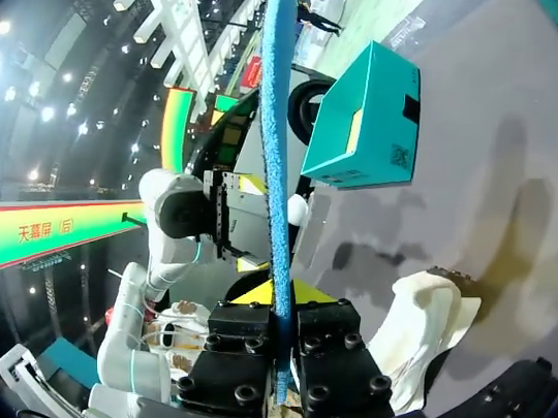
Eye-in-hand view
Query: nearer the camera? the spot at pixel (x=166, y=40) or the spot at pixel (x=216, y=214)
Result: For the spot at pixel (x=166, y=40) versus the spot at pixel (x=216, y=214), closer to the camera is the spot at pixel (x=216, y=214).
Query: nearer the camera? the spot at pixel (x=305, y=109) or the spot at pixel (x=172, y=156)
Result: For the spot at pixel (x=305, y=109) versus the spot at pixel (x=172, y=156), closer to the camera is the spot at pixel (x=305, y=109).
Query: nearer the camera? the spot at pixel (x=177, y=40) or the spot at pixel (x=340, y=64)
Result: For the spot at pixel (x=177, y=40) versus the spot at pixel (x=340, y=64), closer to the camera is the spot at pixel (x=340, y=64).
Query: What's the camera depth reading for the spot at pixel (x=330, y=77)?
Result: The spot at pixel (x=330, y=77) appears at a camera distance of 2.82 metres.
Query: How long would a straight line from the spot at pixel (x=305, y=109) to the spot at pixel (x=340, y=64) be?
Result: The distance from the spot at pixel (x=305, y=109) to the spot at pixel (x=340, y=64) is 2.03 metres.
Query: how far is it the spot at pixel (x=172, y=156) to the spot at pixel (x=177, y=40)
Result: The actual distance between the spot at pixel (x=172, y=156) and the spot at pixel (x=177, y=40) is close to 3.96 metres.
Query: From the spot at pixel (x=216, y=214), how far is the spot at pixel (x=330, y=77)?
Result: The real-world distance between the spot at pixel (x=216, y=214) and the spot at pixel (x=330, y=77) is approximately 3.31 metres.
